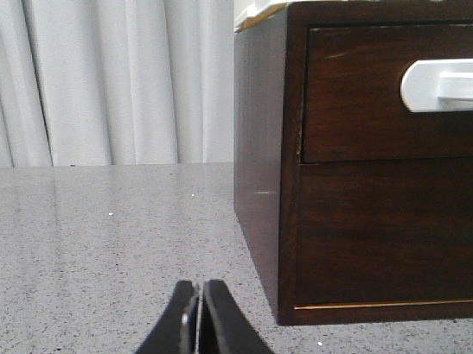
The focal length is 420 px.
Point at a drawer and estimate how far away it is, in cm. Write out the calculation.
Location: (357, 118)
Opposite edges: (386, 26), (390, 159)
Size in the image = sqrt((390 - 386)**2 + (159 - 26)**2) = 133 px
Actual size ~ 7.9 cm
Distance from the camera = focal length * actual size / size in the image = 420 * 7.9 / 133 = 24.9 cm
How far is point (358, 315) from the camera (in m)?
0.300
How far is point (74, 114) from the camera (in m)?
0.745
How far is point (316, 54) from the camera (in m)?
0.251
